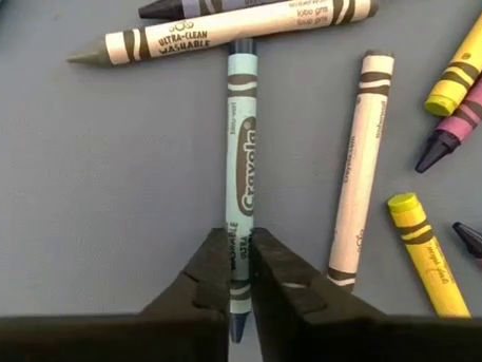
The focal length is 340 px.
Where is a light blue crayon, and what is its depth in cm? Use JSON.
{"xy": [241, 158], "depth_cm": 10.0}
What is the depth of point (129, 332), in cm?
3.5
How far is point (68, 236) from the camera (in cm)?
10.4
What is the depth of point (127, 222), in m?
0.10
